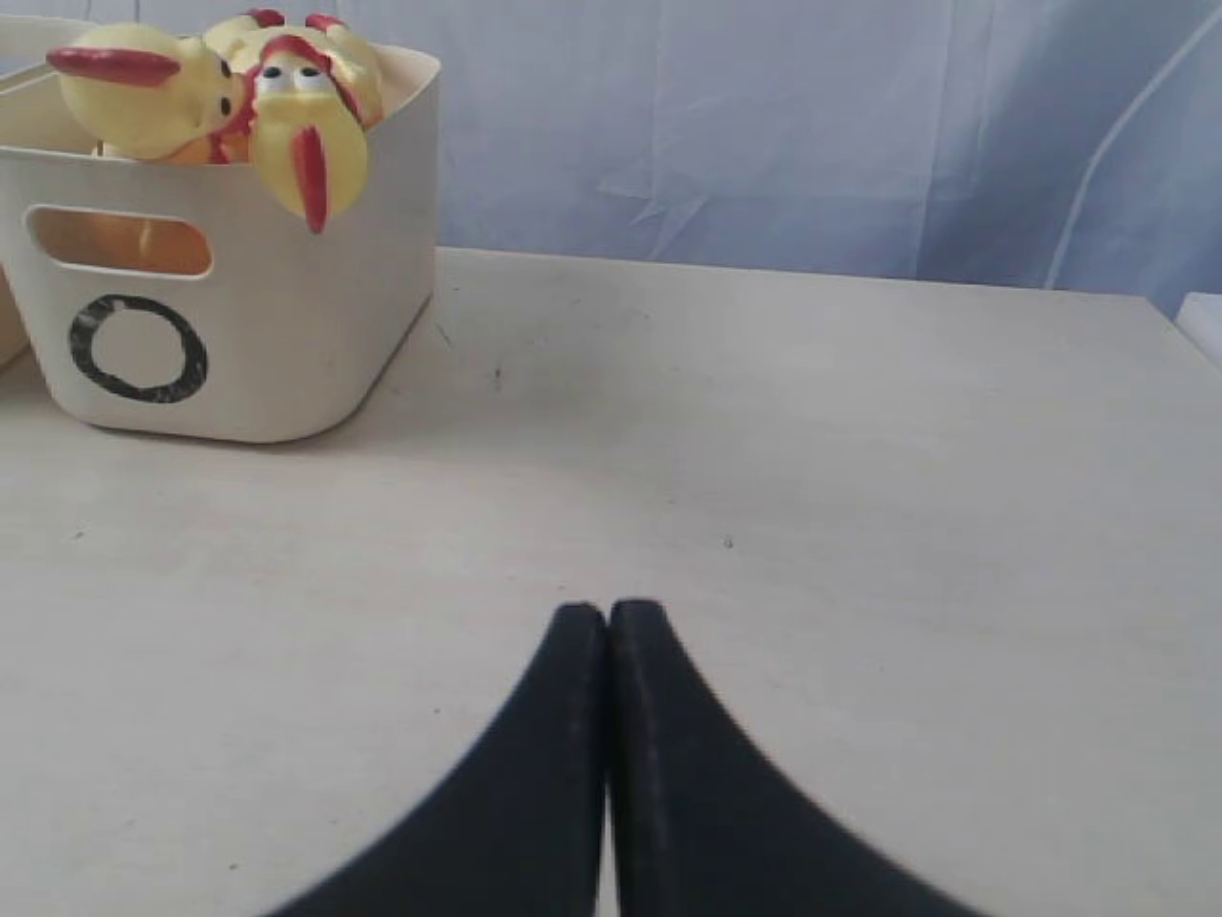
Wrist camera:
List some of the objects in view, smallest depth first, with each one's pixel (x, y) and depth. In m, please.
yellow chicken toy: [296, 104]; 0.286 m
beige storage bin: [277, 331]; 0.429 m

